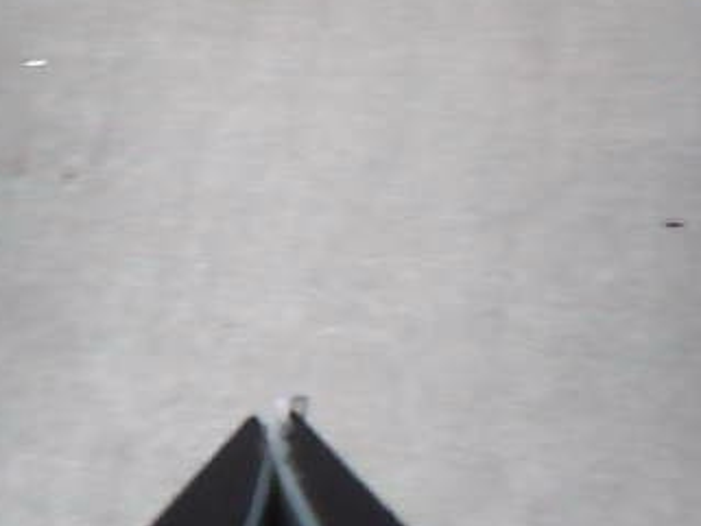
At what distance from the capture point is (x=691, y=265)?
14.51 inches

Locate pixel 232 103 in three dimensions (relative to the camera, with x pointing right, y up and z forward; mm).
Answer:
(-51, 69, 420)

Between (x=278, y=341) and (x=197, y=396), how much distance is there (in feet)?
0.12

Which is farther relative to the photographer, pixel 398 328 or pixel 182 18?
pixel 182 18

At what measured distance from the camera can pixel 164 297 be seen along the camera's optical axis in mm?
395

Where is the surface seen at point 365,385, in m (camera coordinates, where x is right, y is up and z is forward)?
(0.006, -0.046, 0.371)

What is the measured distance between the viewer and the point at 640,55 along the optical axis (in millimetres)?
399

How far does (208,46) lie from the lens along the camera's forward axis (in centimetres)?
43.1

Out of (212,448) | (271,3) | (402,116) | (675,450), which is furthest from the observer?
(271,3)

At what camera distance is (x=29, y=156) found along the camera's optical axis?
16.80 inches

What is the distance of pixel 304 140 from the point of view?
0.41 metres

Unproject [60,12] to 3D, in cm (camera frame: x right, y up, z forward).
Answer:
(-13.5, 11.7, 45.0)

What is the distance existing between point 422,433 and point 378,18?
179 mm

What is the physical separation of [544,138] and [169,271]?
16.0 cm

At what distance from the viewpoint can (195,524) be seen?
96mm

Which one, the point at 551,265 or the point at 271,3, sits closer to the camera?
the point at 551,265

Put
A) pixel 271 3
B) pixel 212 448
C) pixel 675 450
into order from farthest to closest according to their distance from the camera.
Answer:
1. pixel 271 3
2. pixel 212 448
3. pixel 675 450

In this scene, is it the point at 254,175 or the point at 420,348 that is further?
the point at 254,175

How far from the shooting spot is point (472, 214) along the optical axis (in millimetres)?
387

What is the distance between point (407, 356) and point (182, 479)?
0.10 m

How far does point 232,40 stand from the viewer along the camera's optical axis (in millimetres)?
430

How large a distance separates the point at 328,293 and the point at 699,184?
0.14 metres

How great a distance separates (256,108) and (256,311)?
0.09 meters
